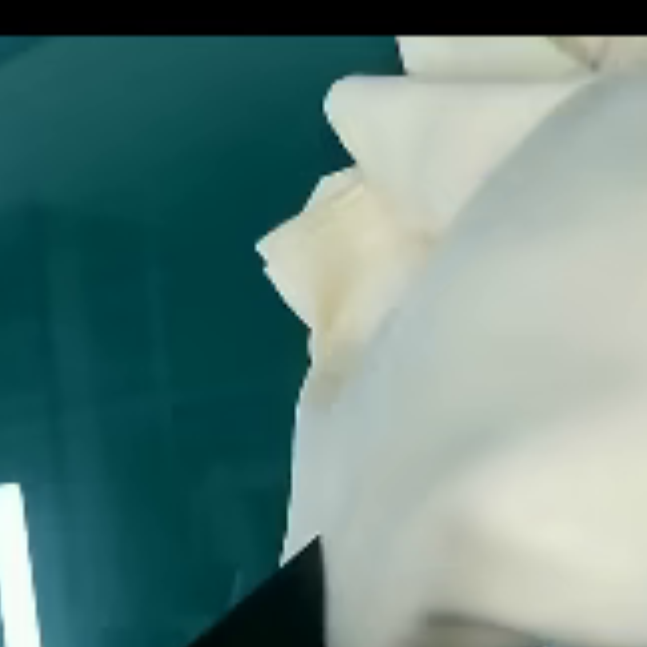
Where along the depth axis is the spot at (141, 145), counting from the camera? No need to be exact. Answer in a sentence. The distance between the lens and the spot at (141, 145) is 46cm.
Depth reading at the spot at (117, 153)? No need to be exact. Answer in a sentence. The distance from the camera to the spot at (117, 153) is 47cm.
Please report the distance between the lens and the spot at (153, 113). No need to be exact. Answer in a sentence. The spot at (153, 113) lies at roughly 46cm from the camera.
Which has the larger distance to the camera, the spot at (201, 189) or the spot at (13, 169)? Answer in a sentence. Given the spot at (201, 189) and the spot at (13, 169), the farther one from the lens is the spot at (13, 169).
